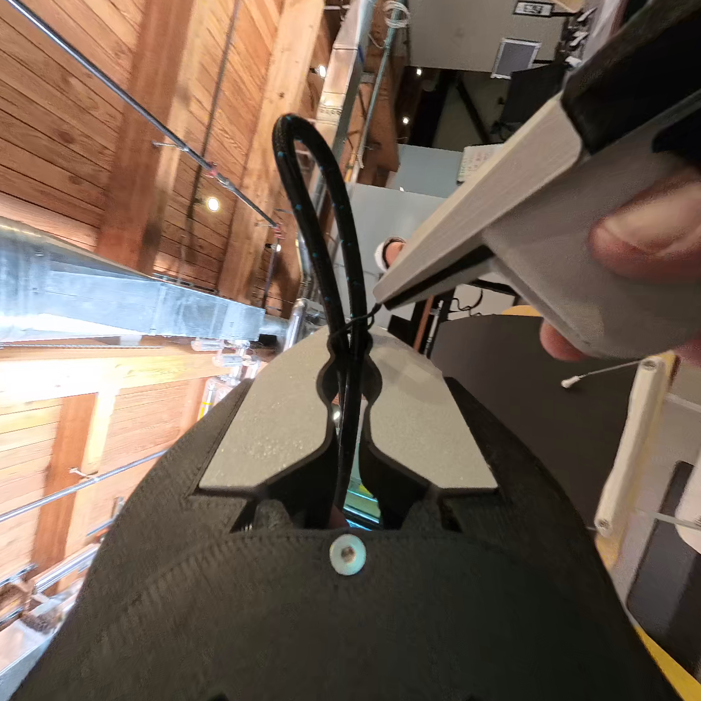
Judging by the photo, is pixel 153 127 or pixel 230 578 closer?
pixel 230 578

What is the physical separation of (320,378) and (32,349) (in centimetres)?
218.3

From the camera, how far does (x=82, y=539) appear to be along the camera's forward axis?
224.7 cm

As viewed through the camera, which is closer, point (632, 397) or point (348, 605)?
point (348, 605)

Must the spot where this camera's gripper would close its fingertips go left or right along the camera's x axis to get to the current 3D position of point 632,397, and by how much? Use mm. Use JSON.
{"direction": "right", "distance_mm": 329}

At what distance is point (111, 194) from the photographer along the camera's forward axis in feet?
6.578

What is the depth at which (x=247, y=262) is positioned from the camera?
3.178 meters

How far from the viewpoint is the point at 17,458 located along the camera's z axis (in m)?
1.965

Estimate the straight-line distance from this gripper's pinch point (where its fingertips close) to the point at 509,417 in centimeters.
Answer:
42.9

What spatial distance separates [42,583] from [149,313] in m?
1.980

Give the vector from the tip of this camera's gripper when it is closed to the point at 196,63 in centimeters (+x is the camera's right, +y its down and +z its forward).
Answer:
(-102.5, -189.7, 181.1)

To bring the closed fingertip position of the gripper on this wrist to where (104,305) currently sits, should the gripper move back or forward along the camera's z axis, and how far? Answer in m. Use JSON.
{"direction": "forward", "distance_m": 1.239}

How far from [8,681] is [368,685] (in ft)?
10.400

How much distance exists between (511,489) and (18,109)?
2.635m

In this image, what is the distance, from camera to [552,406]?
42.2 cm

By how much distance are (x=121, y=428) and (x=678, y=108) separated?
11.232 feet

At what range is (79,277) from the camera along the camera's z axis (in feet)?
4.090

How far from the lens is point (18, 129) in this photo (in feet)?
5.101

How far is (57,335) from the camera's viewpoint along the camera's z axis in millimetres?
1266

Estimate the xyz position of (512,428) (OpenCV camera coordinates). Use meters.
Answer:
(0.254, 0.123, 0.460)

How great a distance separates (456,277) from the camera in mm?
94

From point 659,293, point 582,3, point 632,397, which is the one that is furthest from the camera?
point 582,3

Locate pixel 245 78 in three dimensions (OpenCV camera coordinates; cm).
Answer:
(-101.3, -261.4, 282.8)

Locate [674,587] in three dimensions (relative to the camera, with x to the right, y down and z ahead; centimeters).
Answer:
(46.0, 33.6, 41.7)

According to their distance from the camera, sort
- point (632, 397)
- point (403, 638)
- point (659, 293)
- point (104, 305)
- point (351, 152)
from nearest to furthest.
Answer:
point (403, 638) < point (659, 293) < point (632, 397) < point (104, 305) < point (351, 152)

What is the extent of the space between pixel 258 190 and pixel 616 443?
3562mm

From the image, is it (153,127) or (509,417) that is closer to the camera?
(509,417)
